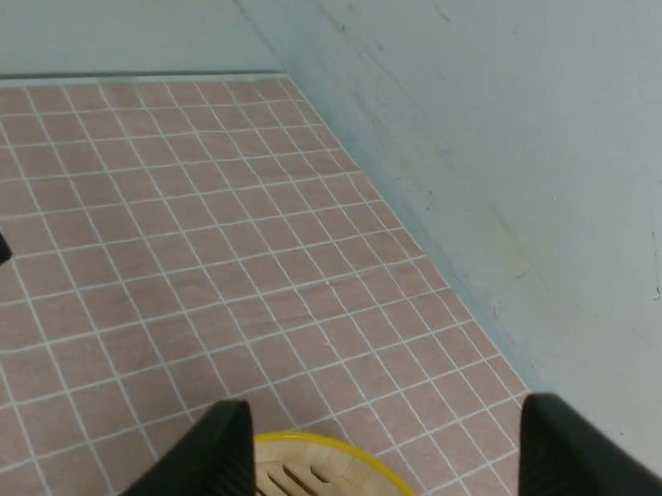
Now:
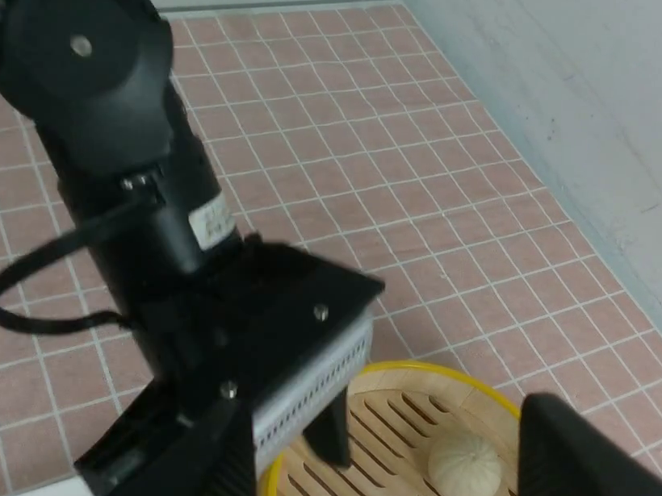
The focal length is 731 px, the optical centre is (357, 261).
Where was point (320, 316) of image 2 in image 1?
moved
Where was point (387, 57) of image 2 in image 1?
[273, 128]
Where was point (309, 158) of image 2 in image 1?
[192, 226]
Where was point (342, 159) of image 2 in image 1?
[226, 227]
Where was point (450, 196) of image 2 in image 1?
[333, 264]
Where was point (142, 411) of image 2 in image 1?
moved
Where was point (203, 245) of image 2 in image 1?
moved
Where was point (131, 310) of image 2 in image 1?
moved
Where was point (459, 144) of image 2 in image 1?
[343, 213]
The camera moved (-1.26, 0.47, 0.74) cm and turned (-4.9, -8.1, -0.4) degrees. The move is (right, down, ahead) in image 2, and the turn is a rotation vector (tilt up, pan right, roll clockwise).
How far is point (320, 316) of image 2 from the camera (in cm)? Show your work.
In image 1: it moved, so can't triangulate
Estimated depth ≈ 26.0 cm
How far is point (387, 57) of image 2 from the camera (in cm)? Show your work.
In image 1: (273, 128)
Lens distortion: small
With the camera's turn undone = (273, 128) rotated by (4.9, 8.1, 0.4) degrees = (377, 63)
Shift in x = 377 - 387 = -10 px
Pixels from centre = 377 - 357 = 20 px
Depth = (focal length * move right - pixels from centre * move ahead) / shift = (731 * (-1.26) - 20 * 0.74) / (-10) = (-921.06 - 14.8) / (-10) = -935.86 / (-10) = 93.6 cm
